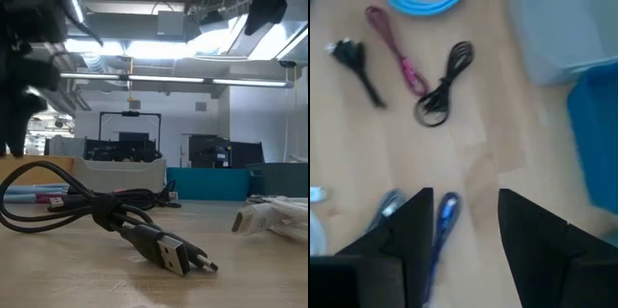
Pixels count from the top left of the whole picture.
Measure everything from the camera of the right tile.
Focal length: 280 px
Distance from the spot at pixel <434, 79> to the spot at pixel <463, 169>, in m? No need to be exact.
0.14 metres
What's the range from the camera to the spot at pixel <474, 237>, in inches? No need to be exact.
15 inches
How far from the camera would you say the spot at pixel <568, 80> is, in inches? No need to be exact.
16 inches
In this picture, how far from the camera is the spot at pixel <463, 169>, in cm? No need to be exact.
38 centimetres
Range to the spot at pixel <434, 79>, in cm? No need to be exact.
40 centimetres
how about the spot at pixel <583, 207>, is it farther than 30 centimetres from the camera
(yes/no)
yes
